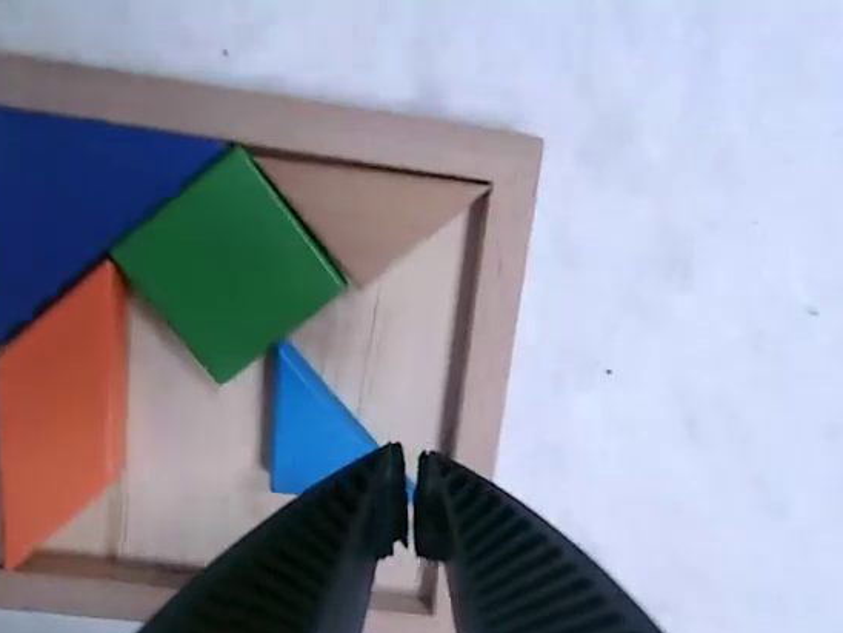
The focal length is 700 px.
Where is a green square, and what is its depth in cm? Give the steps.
Position in the image: (228, 262)
Opposite edges: (173, 199), (281, 338)
Span in the image = √((281 - 173)² + (338 - 199)²) = 176 px
Physical span ≈ 3.5 cm
Distance = focal length × physical span / span in the image = 700 × 3.5 / 176 = 13.9 cm
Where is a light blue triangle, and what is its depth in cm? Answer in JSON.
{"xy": [311, 424], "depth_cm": 15.9}
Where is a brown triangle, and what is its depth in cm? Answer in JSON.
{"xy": [373, 216], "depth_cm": 14.5}
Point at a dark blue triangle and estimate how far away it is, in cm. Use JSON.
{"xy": [65, 191], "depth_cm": 14.1}
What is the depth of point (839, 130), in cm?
15.4
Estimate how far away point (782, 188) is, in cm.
15.6
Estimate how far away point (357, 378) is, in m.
0.16
